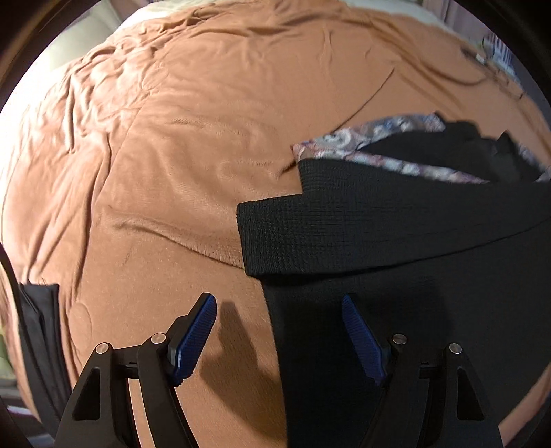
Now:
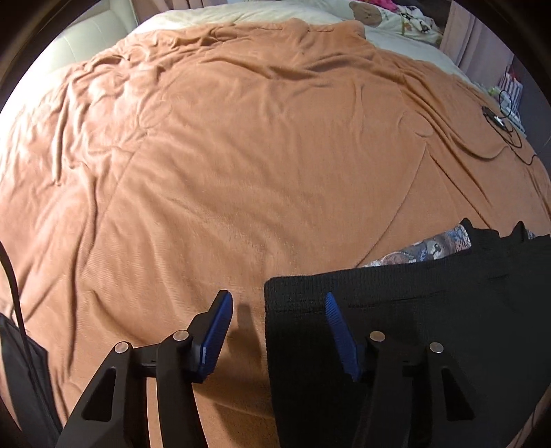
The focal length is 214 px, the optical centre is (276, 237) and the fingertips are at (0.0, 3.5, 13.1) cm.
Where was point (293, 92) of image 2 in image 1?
[269, 42]
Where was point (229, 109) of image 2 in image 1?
[216, 62]
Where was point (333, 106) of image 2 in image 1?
[305, 47]
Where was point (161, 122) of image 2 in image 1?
[161, 82]
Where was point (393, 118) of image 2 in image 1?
[361, 51]
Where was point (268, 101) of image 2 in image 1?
[248, 51]
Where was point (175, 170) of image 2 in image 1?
[176, 105]
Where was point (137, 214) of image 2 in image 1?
[147, 140]
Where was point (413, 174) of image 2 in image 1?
[380, 84]
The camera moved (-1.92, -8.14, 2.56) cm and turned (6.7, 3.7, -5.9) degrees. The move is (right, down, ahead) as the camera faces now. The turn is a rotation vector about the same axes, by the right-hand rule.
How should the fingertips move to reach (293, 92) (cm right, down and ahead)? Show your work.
Same point in image 1: (269, 42)
Lens distortion: too large to triangulate
Depth by eye ~ 23.7 cm
Right of the camera ~ 2.2 cm
Down from the camera ~ -19.5 cm
Offset = (right, down, depth) - fingertips = (2.2, -19.5, 23.7) - (0.0, 3.5, 13.1) = (2.2, -23.0, 10.6) cm
Between the fingers? no
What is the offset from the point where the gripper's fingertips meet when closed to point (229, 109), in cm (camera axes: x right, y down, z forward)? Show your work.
Same point in image 1: (216, 62)
Lens distortion: too large to triangulate
Depth by eye ~ 22.6 cm
Right of the camera ~ -5.9 cm
Down from the camera ~ -16.0 cm
Offset = (right, down, depth) - fingertips = (-5.9, -16.0, 22.6) - (0.0, 3.5, 13.1) = (-5.9, -19.5, 9.5) cm
Between the fingers? no
